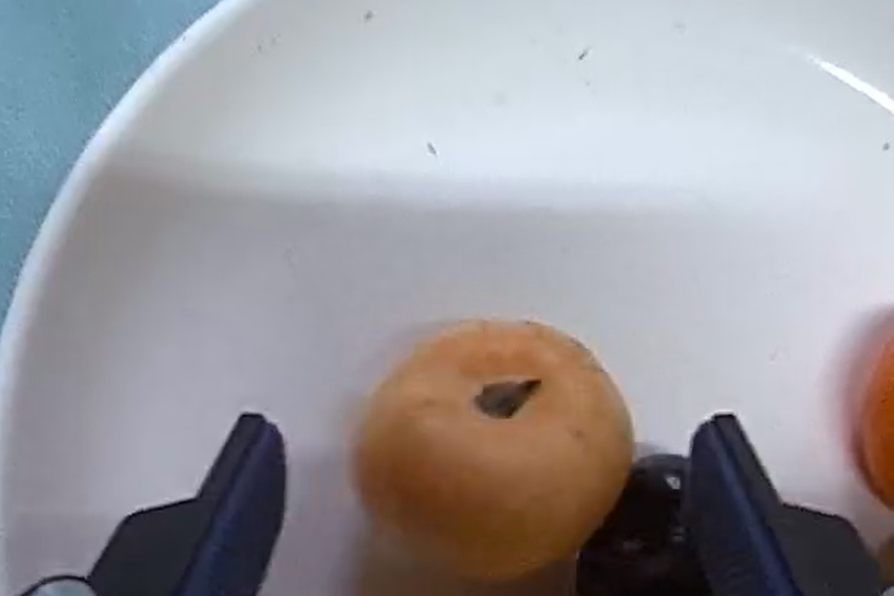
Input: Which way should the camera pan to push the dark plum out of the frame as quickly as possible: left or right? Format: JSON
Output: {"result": "left"}
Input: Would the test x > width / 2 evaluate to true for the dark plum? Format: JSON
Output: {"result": "yes"}
